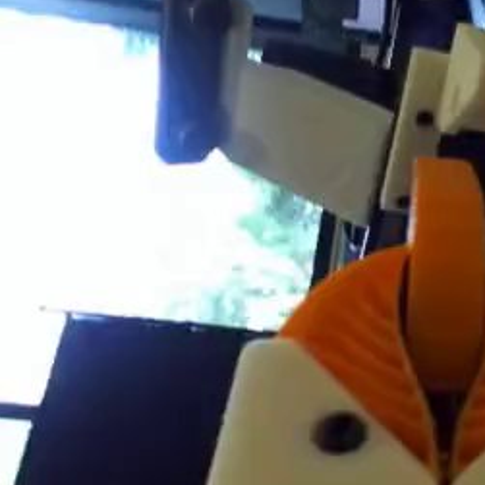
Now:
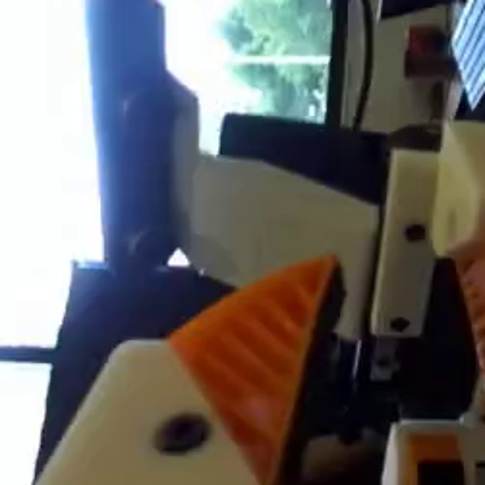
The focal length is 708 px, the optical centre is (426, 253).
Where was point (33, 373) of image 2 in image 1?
[12, 430]
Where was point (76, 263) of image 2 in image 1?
[69, 314]
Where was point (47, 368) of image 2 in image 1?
[26, 425]
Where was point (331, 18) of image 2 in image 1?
hidden
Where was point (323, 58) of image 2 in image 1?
hidden
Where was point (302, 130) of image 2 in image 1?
[323, 51]
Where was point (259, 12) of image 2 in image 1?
hidden
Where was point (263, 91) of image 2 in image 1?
hidden
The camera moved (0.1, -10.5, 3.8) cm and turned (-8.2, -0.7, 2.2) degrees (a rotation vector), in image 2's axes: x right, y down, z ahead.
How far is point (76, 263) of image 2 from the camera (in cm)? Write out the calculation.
Match in image 1: (69, 314)
Lens distortion: small
With the camera's turn undone = (69, 314) rotated by (8.2, 0.7, -2.2) degrees = (82, 226)
Shift in y = 226 - 263 = -37 px
Pixels from centre = 226 - 253 = -27 px
Depth = (focal length * move down - pixels from centre * move ahead) / shift = (708 * (-10.5) - (-27) * 3.8) / (-37) = (-7434 - (-102.6)) / (-37) = -7331.4 / (-37) = 198.1 cm
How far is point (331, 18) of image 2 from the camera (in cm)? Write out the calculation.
Match in image 1: hidden, so can't triangulate
Estimated depth ≈ 313.1 cm
